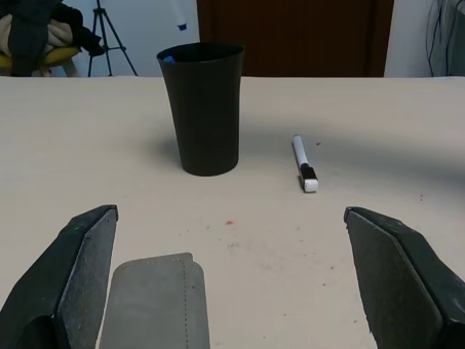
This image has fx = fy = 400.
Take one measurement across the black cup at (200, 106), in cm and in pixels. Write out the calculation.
Real size ≈ 13.1 cm
Endpoints: (200, 43), (200, 175)
Apparent size = 175 - 43 = 132 px
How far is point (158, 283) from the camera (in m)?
0.235
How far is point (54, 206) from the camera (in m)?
0.376
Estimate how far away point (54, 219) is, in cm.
35.7
